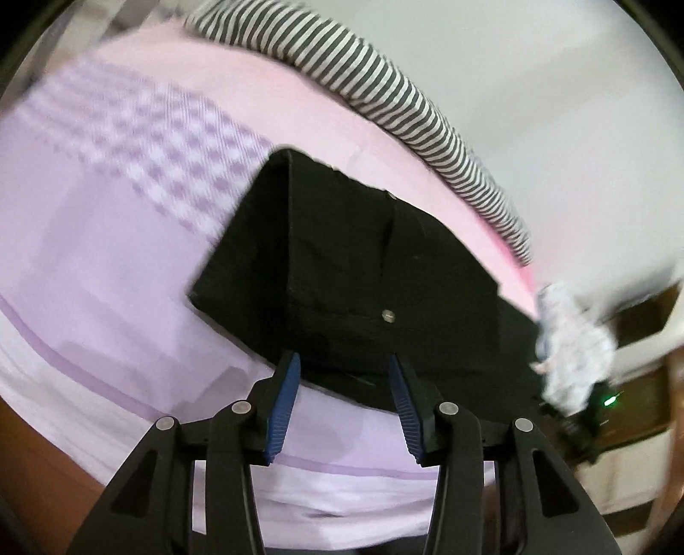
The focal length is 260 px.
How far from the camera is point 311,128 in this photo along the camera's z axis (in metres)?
0.275

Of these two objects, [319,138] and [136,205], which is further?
[319,138]

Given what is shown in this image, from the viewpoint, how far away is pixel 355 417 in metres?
0.186

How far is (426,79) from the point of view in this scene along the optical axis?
0.416m

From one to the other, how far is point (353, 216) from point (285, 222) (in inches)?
2.03

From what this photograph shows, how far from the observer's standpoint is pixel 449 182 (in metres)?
0.477

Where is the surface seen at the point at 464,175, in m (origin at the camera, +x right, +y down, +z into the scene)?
(0.243, -0.225, 0.449)

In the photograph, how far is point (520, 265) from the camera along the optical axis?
27.11 inches

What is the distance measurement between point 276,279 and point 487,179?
0.530m

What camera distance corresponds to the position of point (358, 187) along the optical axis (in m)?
0.197

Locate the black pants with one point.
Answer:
[364,281]

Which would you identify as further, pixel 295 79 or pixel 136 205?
pixel 295 79

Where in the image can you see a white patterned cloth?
(573, 341)

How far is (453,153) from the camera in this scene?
0.411 metres

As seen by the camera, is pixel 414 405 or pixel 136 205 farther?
pixel 136 205

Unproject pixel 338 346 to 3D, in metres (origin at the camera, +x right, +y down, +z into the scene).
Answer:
(-0.003, 0.038, 0.170)

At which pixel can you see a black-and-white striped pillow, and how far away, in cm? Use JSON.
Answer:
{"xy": [406, 106], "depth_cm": 33.7}

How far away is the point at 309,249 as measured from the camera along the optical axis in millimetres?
164

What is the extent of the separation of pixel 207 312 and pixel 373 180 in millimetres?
256

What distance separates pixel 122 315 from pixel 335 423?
0.161m
